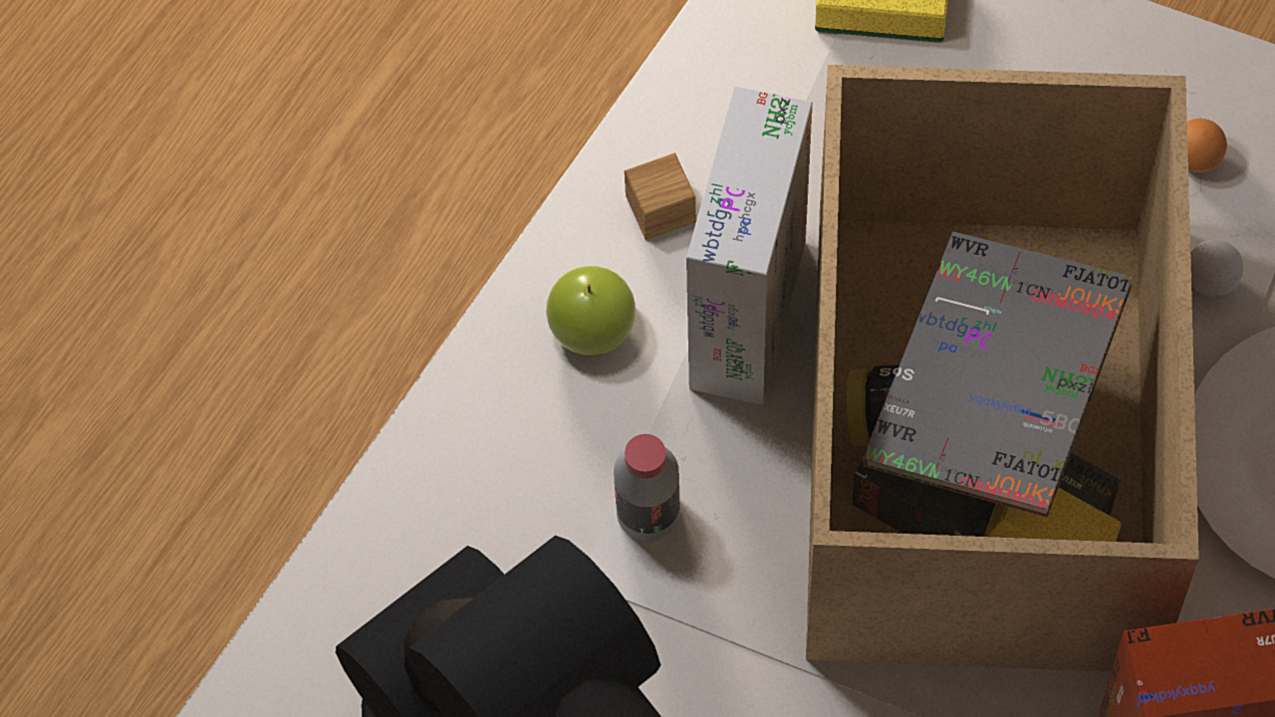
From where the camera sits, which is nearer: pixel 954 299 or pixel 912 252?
pixel 954 299

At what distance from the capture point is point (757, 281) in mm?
2289

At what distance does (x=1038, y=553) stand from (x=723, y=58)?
0.610 metres

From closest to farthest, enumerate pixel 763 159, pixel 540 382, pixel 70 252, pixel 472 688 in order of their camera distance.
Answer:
pixel 472 688 < pixel 763 159 < pixel 540 382 < pixel 70 252

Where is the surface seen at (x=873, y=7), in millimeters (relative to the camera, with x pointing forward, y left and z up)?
(2580, -189, 282)

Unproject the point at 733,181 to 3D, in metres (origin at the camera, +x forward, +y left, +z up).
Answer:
(2.310, -0.069, 0.127)

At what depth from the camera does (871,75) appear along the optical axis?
7.689 ft

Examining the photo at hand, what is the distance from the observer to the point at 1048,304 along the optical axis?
7.650 ft

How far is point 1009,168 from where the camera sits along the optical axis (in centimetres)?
245.1

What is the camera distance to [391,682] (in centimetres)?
218.9

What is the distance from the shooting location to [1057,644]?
2.326 metres

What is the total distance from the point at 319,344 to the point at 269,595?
2.902 ft

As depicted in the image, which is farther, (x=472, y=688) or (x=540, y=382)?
(x=540, y=382)

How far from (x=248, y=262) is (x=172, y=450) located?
0.222 m

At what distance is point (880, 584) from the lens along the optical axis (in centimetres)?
223.9

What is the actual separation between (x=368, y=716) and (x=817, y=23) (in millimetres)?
688

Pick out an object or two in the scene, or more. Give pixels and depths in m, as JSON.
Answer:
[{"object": "block", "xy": [660, 196], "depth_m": 2.507}, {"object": "ball", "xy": [1215, 268], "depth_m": 2.468}]

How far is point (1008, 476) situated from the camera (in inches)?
89.14
